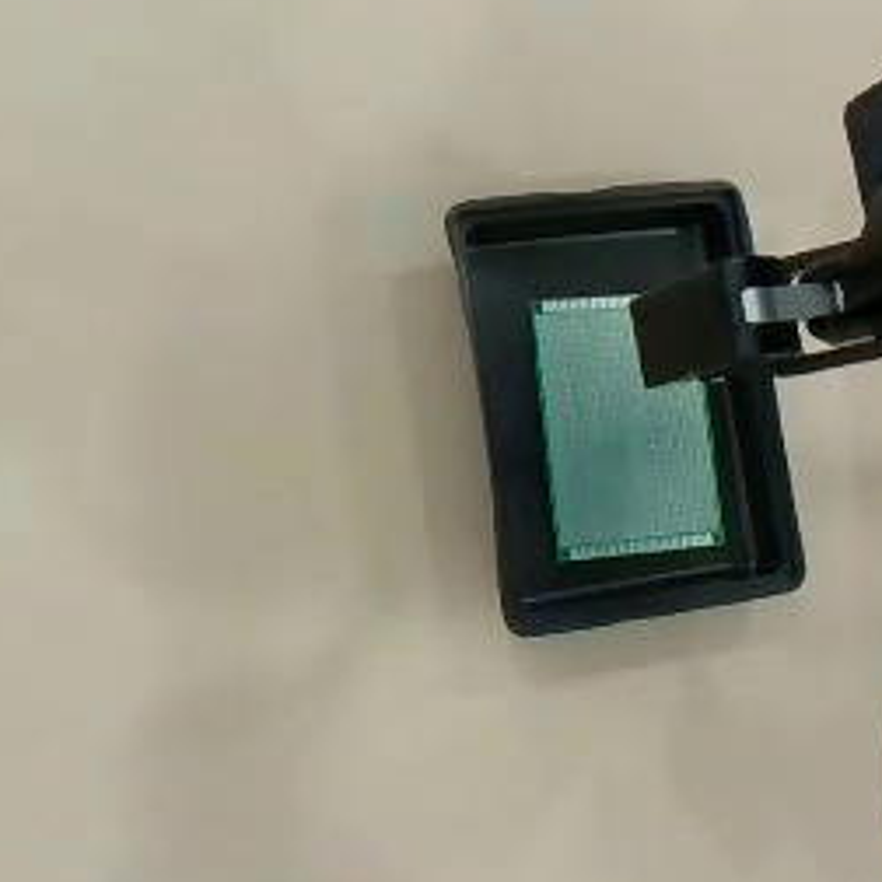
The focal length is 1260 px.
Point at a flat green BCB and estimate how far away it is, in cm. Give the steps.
Pixel: (628, 428)
Endpoints: (615, 300), (641, 554)
Span in pixels = √((641 − 615)² + (554 − 300)²) = 255 px
Real span ≈ 11.8 cm
Depth = focal length × real span / span in pixels = 1260 × 11.8 / 255 = 58.3 cm
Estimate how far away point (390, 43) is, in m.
0.560
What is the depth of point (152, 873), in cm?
53.6
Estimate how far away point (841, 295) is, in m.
0.322
